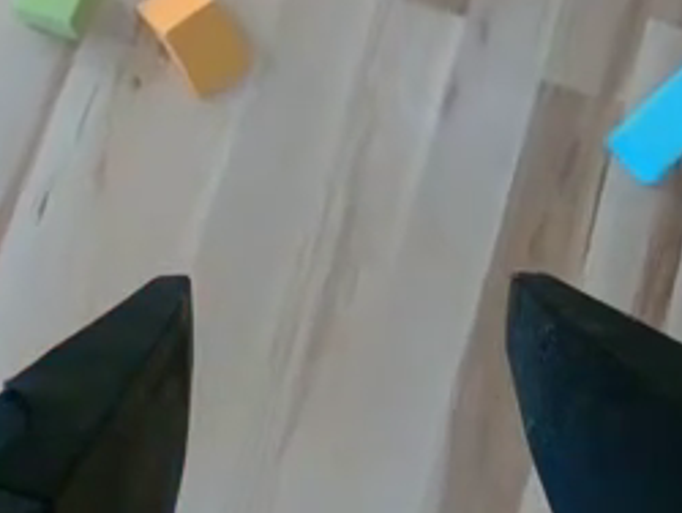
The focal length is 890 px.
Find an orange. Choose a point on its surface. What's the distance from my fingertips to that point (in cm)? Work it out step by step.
Where the fingertips would meet: pixel (363, 321), depth ≈ 11.0 cm
Orange: pixel (189, 34), depth ≈ 41.3 cm
Forward = object depth - fingertip depth = 41.3 - 11.0 = 30.3 cm
Right of the fingertips ≈ -5.3 cm
Down from the fingertips ≈ -8.1 cm
Total distance = √(forward² + right² + down²) = √(30.3² + (-5.3)² + (-8.1)²) = 31.8 cm
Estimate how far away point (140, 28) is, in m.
0.434
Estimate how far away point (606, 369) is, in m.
0.081
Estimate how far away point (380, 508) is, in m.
0.397
